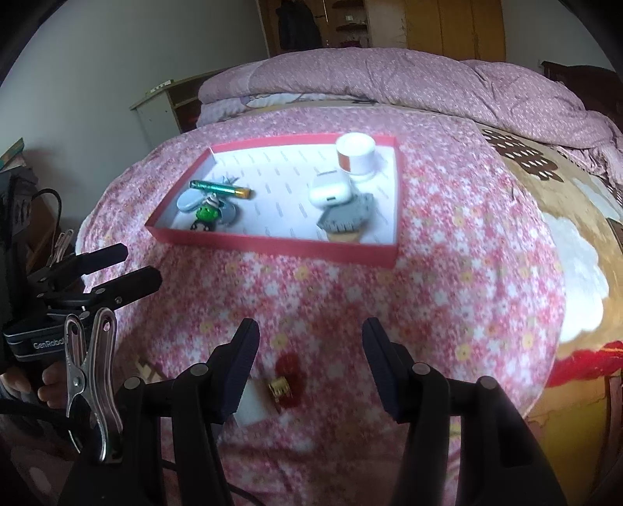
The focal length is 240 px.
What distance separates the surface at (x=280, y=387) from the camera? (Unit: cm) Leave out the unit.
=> 14.2
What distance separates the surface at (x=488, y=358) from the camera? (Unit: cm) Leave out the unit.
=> 12.8
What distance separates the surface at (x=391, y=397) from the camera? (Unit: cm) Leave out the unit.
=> 6.8
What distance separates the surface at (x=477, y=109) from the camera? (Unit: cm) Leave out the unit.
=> 44.1
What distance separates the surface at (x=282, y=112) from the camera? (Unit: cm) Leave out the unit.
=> 51.9
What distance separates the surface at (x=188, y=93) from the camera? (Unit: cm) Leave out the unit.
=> 114.4
